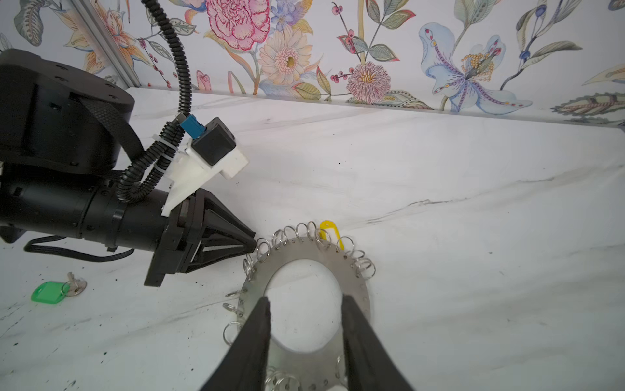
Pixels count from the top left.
Question: Which is the more distant of the point at (97, 94) and the disc at (314, 252)?
Answer: Between the disc at (314, 252) and the point at (97, 94), the one that lies farther from the camera is the disc at (314, 252).

Question: How far into the scene is the green-tagged key at (49, 292), counting from the camera?
Answer: The green-tagged key at (49, 292) is at a depth of 26.8 cm.

Question: Is it the point at (361, 171) or the yellow tag at (327, 225) that's farther from the camera?
Answer: Between the point at (361, 171) and the yellow tag at (327, 225), the greater distance from the camera belongs to the point at (361, 171).

Question: Does the point at (91, 236) fall at a range of less than 40 cm from the camera?
Answer: Yes

Question: In the actual world, the point at (91, 236) is how far from the yellow tag at (327, 225)?
Answer: The point at (91, 236) and the yellow tag at (327, 225) sit about 23.5 cm from each other.

